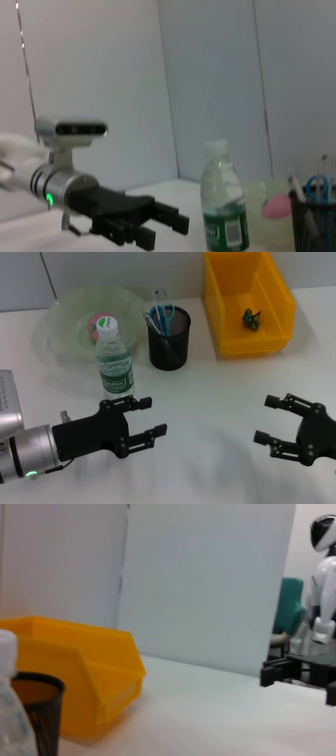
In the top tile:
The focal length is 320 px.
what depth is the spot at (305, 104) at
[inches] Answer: 24.0
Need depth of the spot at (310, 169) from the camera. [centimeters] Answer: 61.8
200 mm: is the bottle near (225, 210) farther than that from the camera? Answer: yes
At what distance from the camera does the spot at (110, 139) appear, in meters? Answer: 0.934
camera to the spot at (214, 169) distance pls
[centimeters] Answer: 43.1
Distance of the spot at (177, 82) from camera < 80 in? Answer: yes
